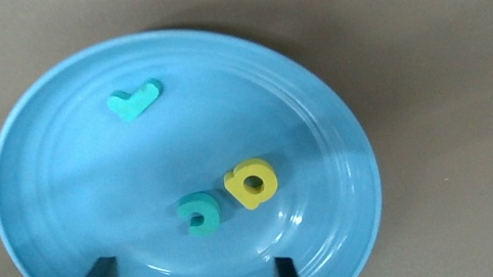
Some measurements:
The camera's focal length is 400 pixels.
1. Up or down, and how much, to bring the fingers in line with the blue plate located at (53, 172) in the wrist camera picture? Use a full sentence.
The end-effector-frame vertical offset from the gripper line to the blue plate located at (53, 172) comes out to 0.034 meters up.
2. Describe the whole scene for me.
A round, shiny blue plate sits on a plain grey-brown surface. Three small foam-like pieces lie on it: two teal and one yellow. Two dark gripper tips show at the bottom edge of the image.
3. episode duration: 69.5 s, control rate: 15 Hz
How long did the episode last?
69.5 s
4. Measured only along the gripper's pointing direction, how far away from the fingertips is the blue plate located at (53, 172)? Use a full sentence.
The approach-axis offset between the TCP and the blue plate located at (53, 172) is 0.046 meters.
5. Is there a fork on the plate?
No, there's no fork on it.
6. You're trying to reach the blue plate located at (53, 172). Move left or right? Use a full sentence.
To bring the tool in line with the blue plate located at (53, 172), nudge it left.
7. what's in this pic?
A blue plate holding two teal pieces and one yellow piece, seen from above with dark gripper tips at the bottom edge.
